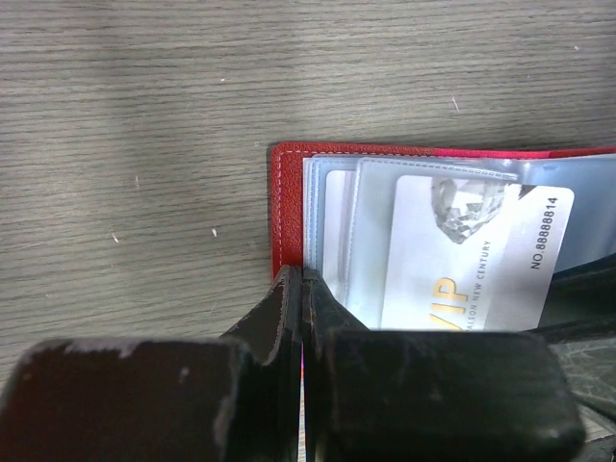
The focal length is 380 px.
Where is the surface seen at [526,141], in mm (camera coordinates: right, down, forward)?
(92, -39, 158)

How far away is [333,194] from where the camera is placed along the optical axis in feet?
0.464

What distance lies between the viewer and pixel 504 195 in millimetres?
146

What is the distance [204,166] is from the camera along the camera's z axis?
13.3cm

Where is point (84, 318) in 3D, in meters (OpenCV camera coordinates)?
(-0.085, 0.032, 0.141)

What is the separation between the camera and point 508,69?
5.75 inches

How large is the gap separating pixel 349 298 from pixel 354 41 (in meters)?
0.096

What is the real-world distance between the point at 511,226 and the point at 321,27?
0.104 m

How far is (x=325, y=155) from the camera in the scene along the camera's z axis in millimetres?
139

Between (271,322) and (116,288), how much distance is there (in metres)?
0.081

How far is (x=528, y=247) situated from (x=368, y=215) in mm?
68

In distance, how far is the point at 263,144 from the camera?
135 millimetres

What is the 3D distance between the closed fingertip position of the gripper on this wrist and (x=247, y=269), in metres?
0.021

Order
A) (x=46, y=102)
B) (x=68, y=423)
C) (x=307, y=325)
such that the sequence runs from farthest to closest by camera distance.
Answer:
(x=46, y=102) > (x=307, y=325) > (x=68, y=423)

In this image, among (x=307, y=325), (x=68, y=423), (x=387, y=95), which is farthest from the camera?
(x=387, y=95)

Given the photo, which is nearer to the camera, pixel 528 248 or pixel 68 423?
pixel 68 423

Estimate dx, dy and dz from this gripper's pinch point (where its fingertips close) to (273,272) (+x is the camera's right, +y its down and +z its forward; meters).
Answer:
(-0.011, -0.002, 0.001)

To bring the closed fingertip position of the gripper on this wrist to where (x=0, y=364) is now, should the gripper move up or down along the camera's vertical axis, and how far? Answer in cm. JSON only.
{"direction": "down", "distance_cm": 3.1}

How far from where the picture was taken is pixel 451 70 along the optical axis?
0.141 m

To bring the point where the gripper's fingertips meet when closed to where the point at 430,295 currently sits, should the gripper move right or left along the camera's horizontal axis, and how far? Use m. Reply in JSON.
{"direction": "right", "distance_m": 0.054}

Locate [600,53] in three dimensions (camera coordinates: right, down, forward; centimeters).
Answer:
(11.8, -7.3, 15.2)

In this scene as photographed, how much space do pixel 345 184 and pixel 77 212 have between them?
0.094m

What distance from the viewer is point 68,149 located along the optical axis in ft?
0.399

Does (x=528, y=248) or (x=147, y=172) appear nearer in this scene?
(x=147, y=172)

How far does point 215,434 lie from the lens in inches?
1.15

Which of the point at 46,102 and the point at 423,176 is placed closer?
the point at 46,102

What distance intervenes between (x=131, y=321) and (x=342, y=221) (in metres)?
0.090
